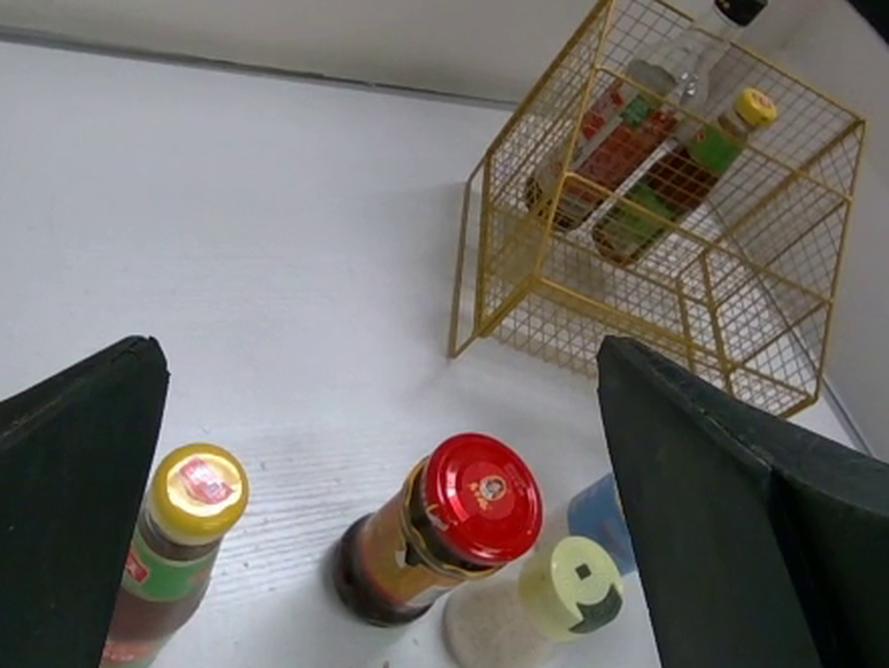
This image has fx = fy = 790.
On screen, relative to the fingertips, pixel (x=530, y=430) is lower.
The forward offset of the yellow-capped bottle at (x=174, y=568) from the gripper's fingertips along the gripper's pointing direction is 0.5 in.
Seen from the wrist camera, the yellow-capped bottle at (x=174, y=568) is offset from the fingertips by 3.2 in to the left.
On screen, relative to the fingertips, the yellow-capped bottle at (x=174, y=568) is lower.
